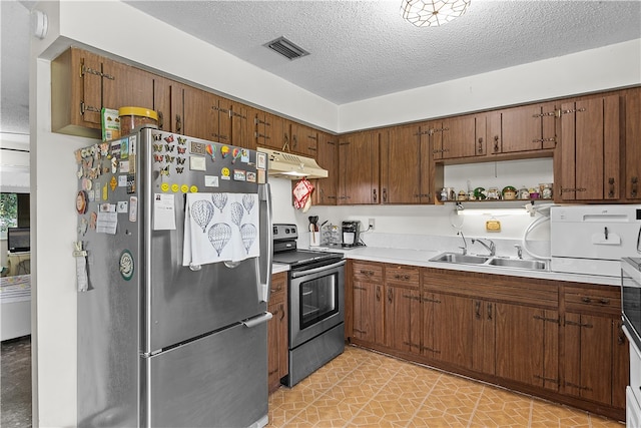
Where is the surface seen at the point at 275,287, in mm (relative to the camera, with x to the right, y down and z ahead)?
(-339, 555, 2576)

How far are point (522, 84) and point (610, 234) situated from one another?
4.41 ft

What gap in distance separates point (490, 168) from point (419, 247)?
1048mm

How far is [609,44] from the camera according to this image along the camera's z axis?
248cm

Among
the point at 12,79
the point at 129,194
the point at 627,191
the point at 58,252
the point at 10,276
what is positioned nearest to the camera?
the point at 129,194

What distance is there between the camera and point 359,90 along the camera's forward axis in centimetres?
346

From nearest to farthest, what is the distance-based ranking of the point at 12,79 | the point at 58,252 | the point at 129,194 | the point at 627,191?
the point at 129,194 → the point at 58,252 → the point at 627,191 → the point at 12,79

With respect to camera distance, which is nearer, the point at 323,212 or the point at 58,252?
the point at 58,252

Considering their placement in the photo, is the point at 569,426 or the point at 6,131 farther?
the point at 6,131

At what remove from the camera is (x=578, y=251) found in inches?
96.8

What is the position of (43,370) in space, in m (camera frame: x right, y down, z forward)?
(-1.58, 0.89, 1.94)

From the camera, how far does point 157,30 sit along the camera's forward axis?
7.12ft

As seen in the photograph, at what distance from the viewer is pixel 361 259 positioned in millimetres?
3324

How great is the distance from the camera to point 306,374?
283 cm

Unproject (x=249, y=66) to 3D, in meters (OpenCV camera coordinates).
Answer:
(-0.59, -1.23, 2.82)

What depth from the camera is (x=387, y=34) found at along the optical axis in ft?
7.69

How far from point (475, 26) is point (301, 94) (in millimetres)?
1669

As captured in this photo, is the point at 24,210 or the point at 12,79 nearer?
the point at 12,79

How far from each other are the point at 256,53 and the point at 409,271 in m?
2.23

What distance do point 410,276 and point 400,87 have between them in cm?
184

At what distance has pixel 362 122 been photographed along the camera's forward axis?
3756mm

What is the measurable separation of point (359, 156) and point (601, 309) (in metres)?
2.47

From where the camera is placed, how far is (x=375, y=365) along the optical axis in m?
3.05
